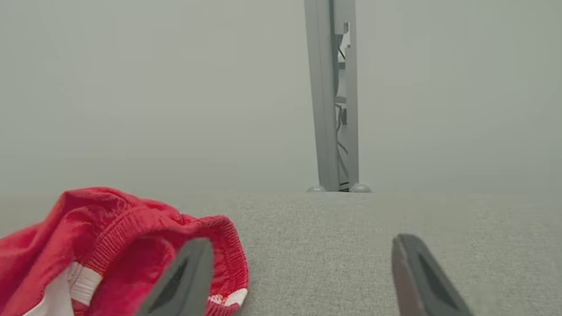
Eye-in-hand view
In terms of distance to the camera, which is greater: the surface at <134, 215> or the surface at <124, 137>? the surface at <124, 137>
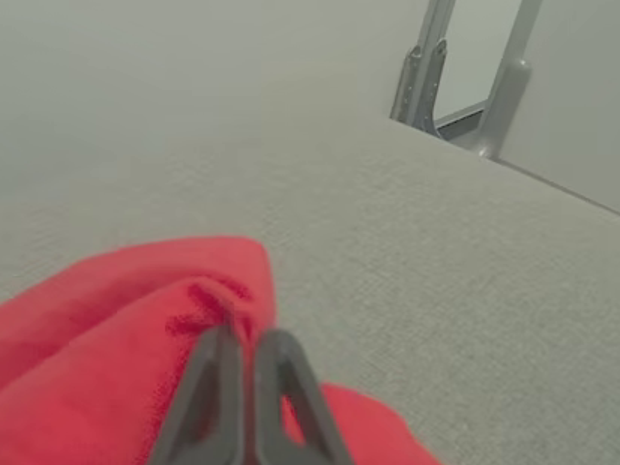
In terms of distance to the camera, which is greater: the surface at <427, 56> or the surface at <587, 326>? the surface at <427, 56>
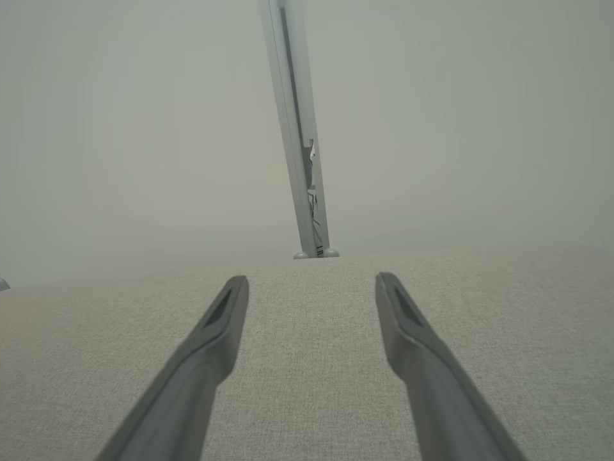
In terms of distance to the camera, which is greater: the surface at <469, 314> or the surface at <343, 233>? the surface at <343, 233>
